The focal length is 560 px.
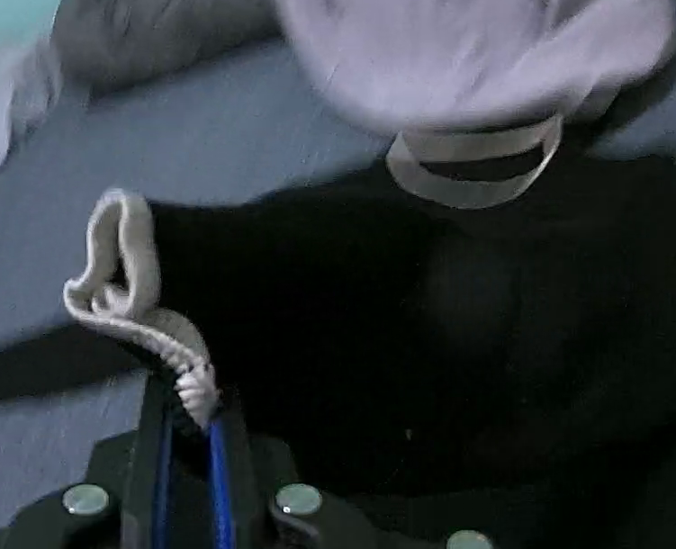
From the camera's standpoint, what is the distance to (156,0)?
2.925ft

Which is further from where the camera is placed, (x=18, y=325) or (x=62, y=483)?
(x=18, y=325)

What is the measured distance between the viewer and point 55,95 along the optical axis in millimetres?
1228

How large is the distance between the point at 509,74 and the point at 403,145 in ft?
0.432

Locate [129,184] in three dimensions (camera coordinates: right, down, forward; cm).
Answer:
(-30.1, -13.1, 75.8)

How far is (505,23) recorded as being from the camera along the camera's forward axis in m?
0.560

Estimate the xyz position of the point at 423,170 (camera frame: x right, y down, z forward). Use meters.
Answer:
(0.085, -0.098, 0.528)

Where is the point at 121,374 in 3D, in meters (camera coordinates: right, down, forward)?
(-0.200, 0.096, 0.485)

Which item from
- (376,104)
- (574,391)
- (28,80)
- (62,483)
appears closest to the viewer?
(574,391)

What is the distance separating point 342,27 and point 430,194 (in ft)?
0.961

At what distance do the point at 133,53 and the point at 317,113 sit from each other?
0.470 metres

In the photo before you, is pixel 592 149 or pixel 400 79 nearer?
pixel 592 149

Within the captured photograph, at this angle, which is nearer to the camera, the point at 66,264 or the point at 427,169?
the point at 427,169

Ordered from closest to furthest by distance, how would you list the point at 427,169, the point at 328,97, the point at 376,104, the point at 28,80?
the point at 427,169 → the point at 376,104 → the point at 328,97 → the point at 28,80

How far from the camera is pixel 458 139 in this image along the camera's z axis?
53.9cm

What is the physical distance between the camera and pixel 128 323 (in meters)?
0.102

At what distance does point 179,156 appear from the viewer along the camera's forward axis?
0.755 metres

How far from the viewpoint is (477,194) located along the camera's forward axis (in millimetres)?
484

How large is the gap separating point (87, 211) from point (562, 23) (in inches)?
26.89

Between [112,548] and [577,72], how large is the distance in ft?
1.667

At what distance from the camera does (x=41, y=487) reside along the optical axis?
436 mm

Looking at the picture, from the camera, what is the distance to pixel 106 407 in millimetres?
480

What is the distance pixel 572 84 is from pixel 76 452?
1.845ft
